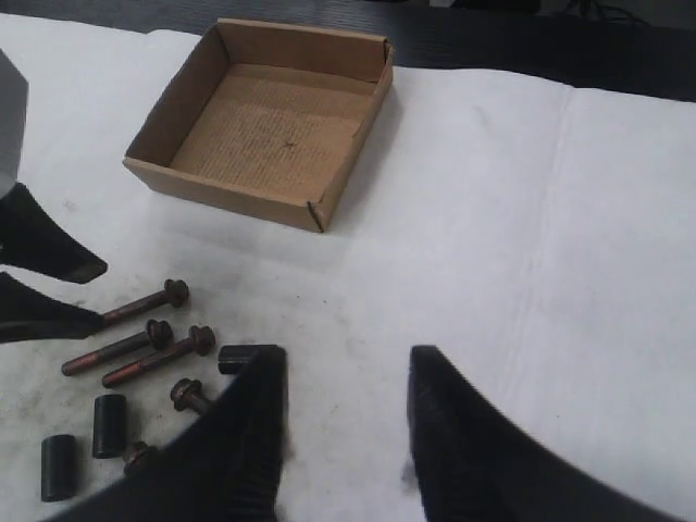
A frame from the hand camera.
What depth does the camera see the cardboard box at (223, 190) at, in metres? 0.361 m
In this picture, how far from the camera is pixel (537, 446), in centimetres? 7.7 cm
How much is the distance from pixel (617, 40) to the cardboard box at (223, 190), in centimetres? 31.6 cm
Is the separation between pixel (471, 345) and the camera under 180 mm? No
